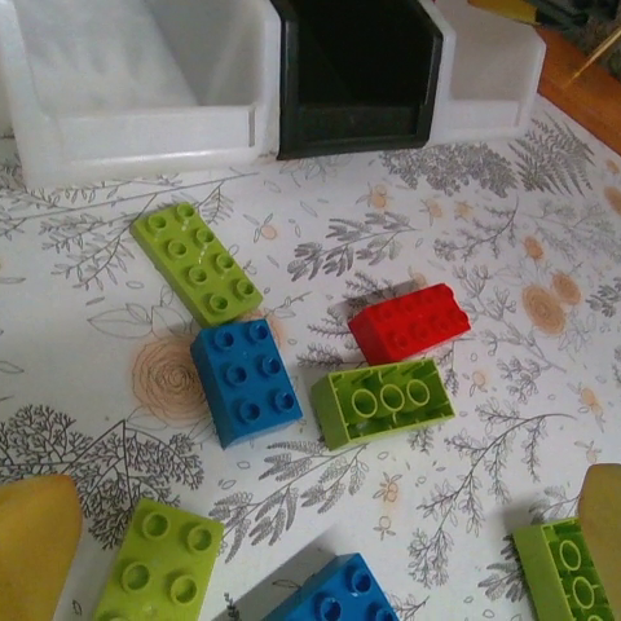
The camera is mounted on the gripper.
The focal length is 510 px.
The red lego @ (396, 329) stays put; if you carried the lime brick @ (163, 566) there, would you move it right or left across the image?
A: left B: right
B: right
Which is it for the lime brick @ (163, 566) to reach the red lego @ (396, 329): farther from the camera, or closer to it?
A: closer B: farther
B: farther
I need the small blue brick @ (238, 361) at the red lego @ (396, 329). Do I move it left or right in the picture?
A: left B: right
B: right
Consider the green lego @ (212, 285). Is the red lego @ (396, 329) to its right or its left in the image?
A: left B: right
B: right
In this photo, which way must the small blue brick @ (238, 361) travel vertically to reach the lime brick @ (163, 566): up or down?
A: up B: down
B: down
